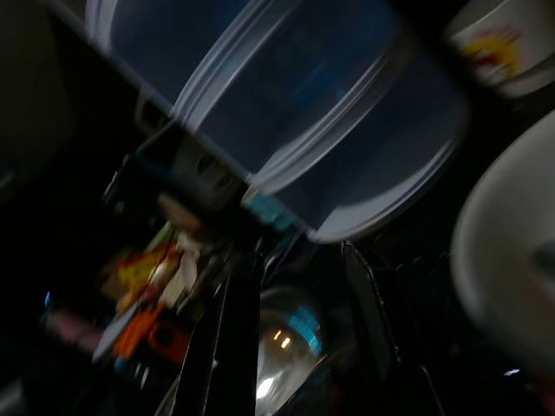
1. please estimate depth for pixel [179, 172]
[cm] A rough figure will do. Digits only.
59
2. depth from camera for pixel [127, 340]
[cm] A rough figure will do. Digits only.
47
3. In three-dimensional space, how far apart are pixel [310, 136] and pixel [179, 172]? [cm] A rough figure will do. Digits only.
33
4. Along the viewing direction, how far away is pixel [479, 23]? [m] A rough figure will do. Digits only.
0.27
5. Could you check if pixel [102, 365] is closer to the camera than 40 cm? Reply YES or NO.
NO
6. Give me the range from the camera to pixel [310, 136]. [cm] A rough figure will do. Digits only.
31
